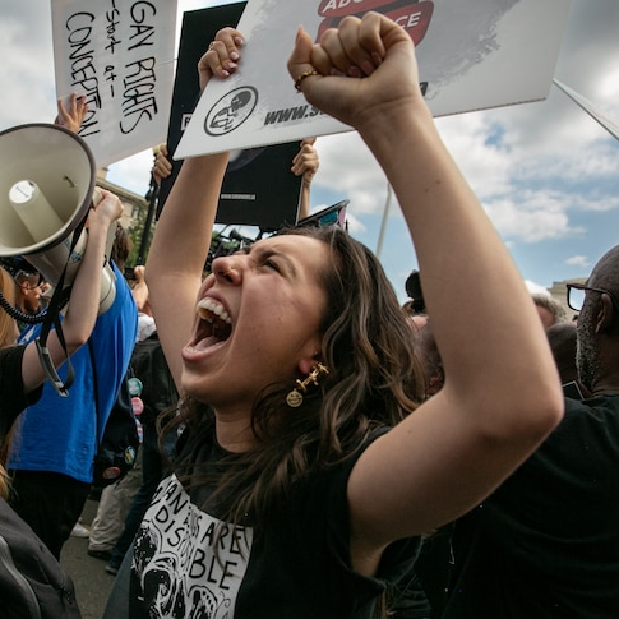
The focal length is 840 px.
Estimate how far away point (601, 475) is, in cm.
138.9
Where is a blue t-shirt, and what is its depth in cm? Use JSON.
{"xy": [79, 414], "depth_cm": 253.5}
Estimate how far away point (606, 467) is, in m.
1.391
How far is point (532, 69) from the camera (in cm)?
115.1
